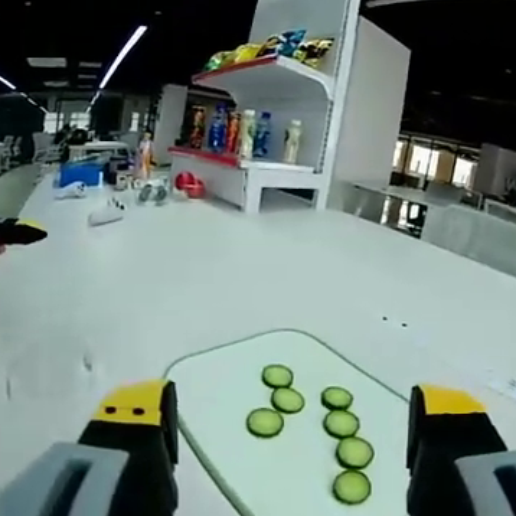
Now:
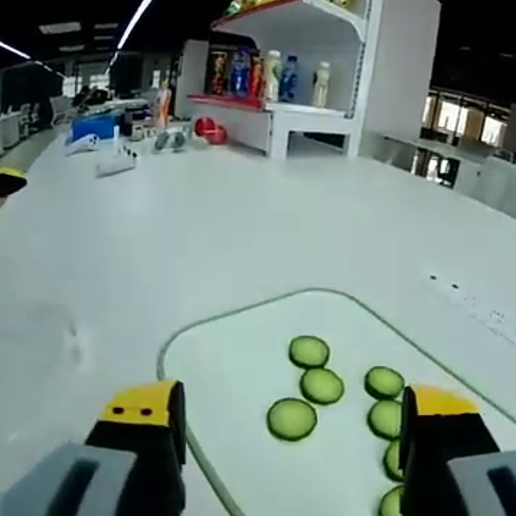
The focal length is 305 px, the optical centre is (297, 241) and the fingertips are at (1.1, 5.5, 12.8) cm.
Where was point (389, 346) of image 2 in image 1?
[341, 372]
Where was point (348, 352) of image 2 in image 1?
[307, 376]
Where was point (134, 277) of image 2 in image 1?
[133, 318]
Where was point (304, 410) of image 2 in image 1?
[274, 416]
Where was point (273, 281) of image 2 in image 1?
[247, 323]
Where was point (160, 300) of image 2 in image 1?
[153, 335]
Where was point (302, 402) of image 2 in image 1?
[272, 411]
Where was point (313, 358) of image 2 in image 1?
[280, 380]
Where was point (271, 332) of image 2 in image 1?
[247, 362]
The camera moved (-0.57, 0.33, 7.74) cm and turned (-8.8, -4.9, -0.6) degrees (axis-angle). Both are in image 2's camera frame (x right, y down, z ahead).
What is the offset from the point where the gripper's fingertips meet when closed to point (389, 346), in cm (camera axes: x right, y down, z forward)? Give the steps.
Same point in image 1: (341, 372)
Lens distortion: too large to triangulate
Depth by eye ~ 25.2 cm
Right of the camera ~ 8.3 cm
Down from the camera ~ 9.4 cm
Offset = (right, down, depth) - fingertips = (8.3, 9.4, 25.2) - (1.1, 5.5, 12.8) = (7.2, 3.9, 12.4) cm
If I closed now, would that point be between the fingertips? no
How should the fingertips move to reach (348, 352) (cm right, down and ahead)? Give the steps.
Same point in image 1: (307, 376)
Lens distortion: too large to triangulate
Depth by eye ~ 24.1 cm
Right of the camera ~ 4.3 cm
Down from the camera ~ 9.3 cm
Offset = (right, down, depth) - fingertips = (4.3, 9.3, 24.1) - (1.1, 5.5, 12.8) = (3.2, 3.8, 11.3) cm
If I closed now, would that point be between the fingertips? no
